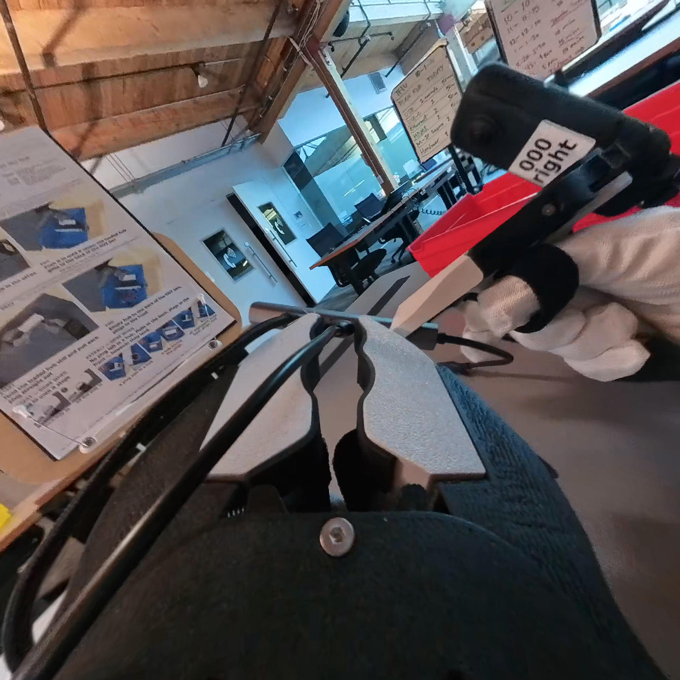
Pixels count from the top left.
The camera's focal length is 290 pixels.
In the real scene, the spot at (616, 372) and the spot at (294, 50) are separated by 558.6 cm, point to point.
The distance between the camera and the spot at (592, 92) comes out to 112.8 cm.
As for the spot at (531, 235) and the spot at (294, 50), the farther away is the spot at (294, 50).
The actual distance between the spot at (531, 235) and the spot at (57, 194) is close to 62.1 cm.
